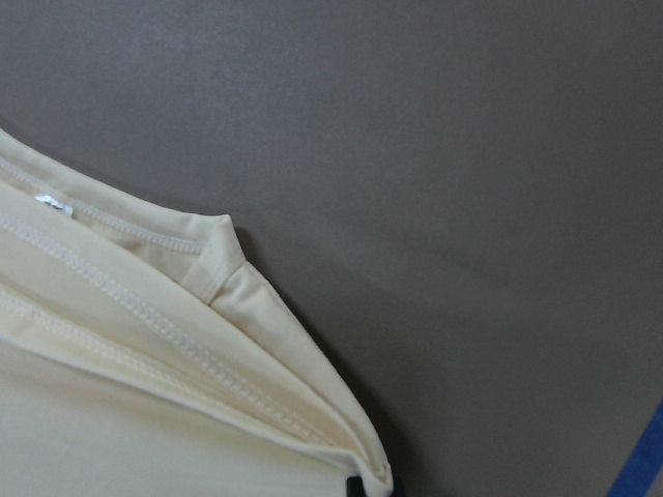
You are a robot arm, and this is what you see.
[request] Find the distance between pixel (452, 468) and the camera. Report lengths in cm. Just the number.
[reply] 17.8
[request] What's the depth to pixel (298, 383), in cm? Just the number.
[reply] 17.7
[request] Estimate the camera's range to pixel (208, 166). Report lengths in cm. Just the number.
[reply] 20.5
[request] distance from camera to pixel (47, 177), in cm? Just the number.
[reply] 21.9
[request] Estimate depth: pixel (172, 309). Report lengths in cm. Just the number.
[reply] 19.3
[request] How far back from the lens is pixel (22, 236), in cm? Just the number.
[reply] 21.5
